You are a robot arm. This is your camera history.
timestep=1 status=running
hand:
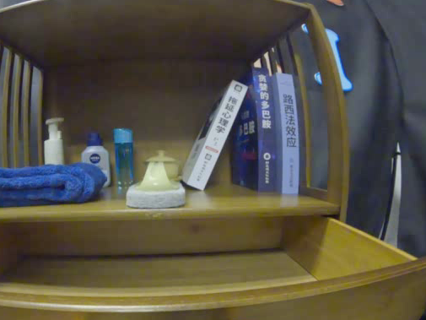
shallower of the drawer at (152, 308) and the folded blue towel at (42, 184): the drawer
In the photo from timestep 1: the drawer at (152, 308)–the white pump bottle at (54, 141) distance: 56 centimeters
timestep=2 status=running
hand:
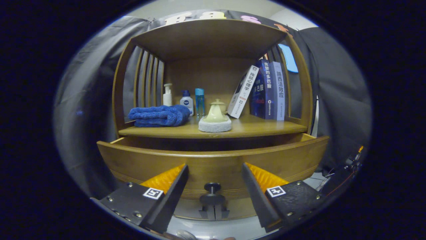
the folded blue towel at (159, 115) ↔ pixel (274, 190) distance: 30 centimeters
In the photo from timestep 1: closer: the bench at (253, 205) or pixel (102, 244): the bench at (253, 205)
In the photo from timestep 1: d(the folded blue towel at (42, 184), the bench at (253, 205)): 29 centimeters
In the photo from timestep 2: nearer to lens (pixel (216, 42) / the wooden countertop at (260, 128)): the wooden countertop at (260, 128)
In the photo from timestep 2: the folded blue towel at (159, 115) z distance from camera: 27 centimeters
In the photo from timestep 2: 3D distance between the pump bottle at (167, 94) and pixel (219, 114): 36 centimeters
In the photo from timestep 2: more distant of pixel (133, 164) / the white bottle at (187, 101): the white bottle at (187, 101)
